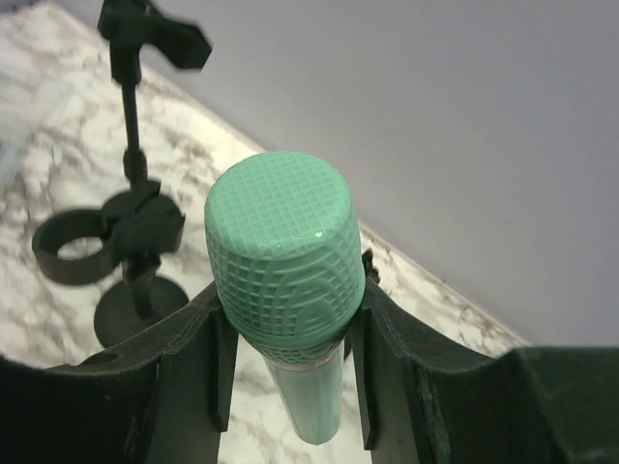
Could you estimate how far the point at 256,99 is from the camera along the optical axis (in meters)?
0.601

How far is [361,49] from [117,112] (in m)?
0.401

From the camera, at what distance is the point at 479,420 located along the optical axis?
43mm

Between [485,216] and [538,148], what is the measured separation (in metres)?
0.120

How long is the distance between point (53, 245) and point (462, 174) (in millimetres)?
455

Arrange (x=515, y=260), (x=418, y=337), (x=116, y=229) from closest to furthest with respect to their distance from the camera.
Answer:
1. (x=418, y=337)
2. (x=116, y=229)
3. (x=515, y=260)

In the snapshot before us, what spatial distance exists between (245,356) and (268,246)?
0.432 m

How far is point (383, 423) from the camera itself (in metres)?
0.085

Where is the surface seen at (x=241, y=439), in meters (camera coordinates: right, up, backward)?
(-0.081, -0.235, -0.431)

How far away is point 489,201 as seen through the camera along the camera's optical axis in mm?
505

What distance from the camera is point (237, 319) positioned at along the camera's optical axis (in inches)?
4.06

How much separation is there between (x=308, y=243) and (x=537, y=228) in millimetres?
507

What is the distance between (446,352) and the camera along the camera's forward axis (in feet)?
0.238

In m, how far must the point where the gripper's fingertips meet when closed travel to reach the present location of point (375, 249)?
0.493

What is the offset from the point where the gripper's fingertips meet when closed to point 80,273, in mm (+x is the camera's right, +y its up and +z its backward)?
(-148, -6, -102)

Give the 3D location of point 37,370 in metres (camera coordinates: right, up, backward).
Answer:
(-0.030, -0.015, -0.041)

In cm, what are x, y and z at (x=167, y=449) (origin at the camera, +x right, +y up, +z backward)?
(-2.8, -4.1, -7.2)

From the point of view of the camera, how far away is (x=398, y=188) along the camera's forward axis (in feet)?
1.876

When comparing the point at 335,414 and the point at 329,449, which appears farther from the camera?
the point at 329,449

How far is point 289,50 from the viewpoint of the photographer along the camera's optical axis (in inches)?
20.32

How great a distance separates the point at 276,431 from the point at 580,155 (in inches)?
18.34

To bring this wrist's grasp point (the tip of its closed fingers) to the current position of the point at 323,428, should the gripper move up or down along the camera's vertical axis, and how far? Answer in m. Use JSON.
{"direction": "down", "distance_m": 0.085}

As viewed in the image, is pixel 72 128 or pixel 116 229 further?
pixel 72 128

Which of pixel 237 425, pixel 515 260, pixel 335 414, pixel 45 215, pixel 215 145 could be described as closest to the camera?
pixel 335 414

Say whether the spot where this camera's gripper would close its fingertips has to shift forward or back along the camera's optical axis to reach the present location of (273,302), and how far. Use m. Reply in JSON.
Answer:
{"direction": "back", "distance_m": 0.058}

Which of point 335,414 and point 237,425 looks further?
point 237,425

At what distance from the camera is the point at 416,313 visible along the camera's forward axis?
0.591m
